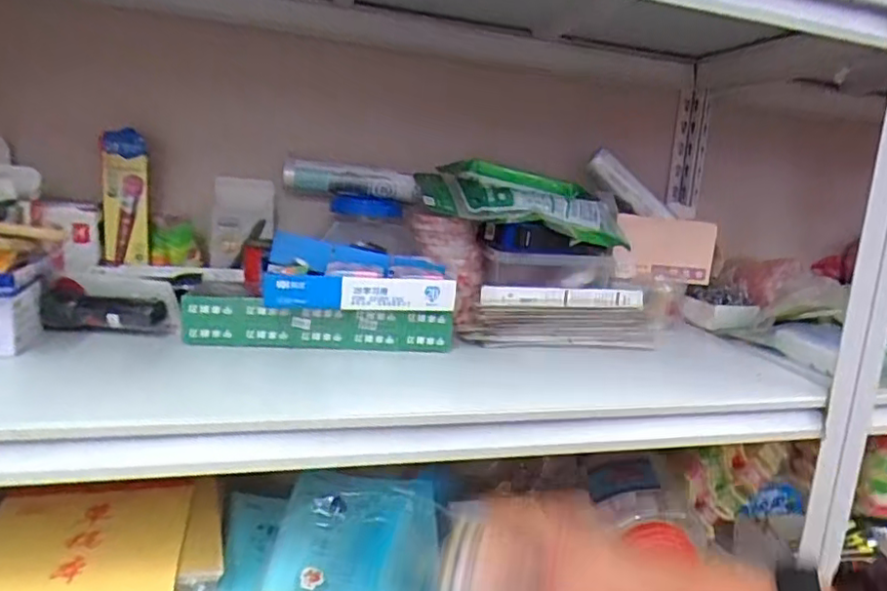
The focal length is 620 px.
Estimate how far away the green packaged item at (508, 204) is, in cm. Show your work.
Opposite edges: (414, 177), (616, 221)
Physical size ≈ 30.7 cm
Apparent size = √((616 - 414)² + (221 - 177)²) = 207 px
Distance = focal length × physical size / apparent size = 620 × 30.7 / 207 = 92.0 cm
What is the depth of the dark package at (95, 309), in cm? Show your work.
Opposite edges: (40, 309), (167, 314)
Physical size ≈ 15.2 cm
Apparent size = √((167 - 40)² + (314 - 309)²) = 127 px
Distance = focal length × physical size / apparent size = 620 × 15.2 / 127 = 74.2 cm
